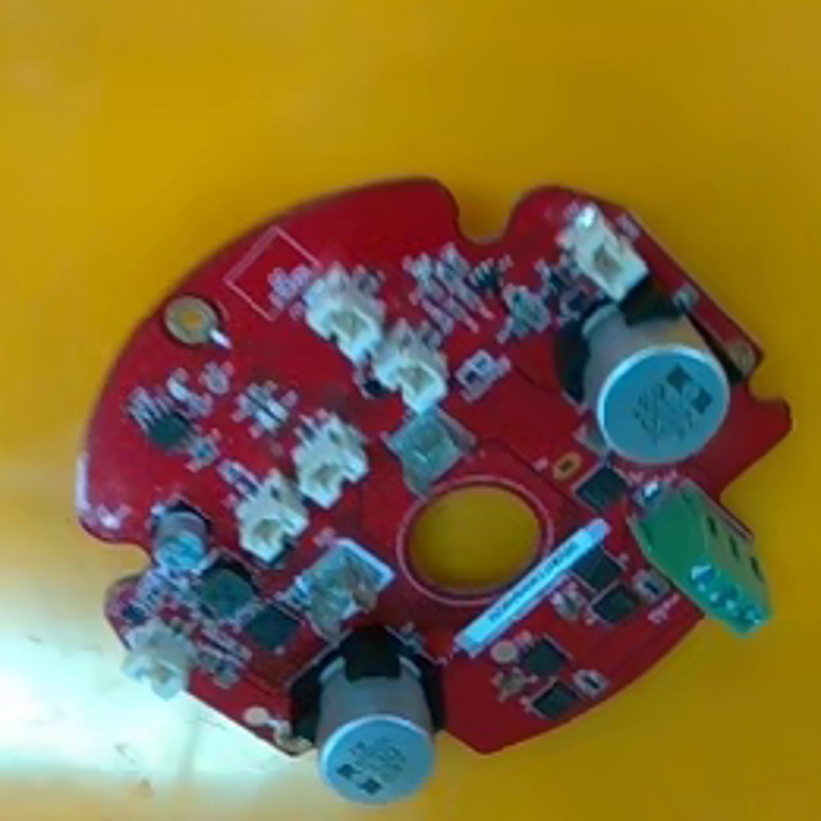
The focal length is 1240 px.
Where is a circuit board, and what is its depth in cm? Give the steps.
Location: (272, 451)
Edges: (193, 691), (653, 244)
Apparent size = sqrt((653 - 193)^2 + (691 - 244)^2) = 641 px
Physical size: about 9.1 cm
Distance = focal length * physical size / apparent size = 1240 * 9.1 / 641 = 17.6 cm
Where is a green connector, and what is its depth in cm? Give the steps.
Location: (687, 533)
Edges: (652, 503), (766, 616)
Apparent size = sqrt((766 - 652)^2 + (616 - 503)^2) = 161 px
Physical size: about 2.1 cm
Distance = focal length * physical size / apparent size = 1240 * 2.1 / 161 = 16.2 cm
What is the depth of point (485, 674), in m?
0.182
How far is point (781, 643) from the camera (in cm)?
18.4
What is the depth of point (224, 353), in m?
0.158
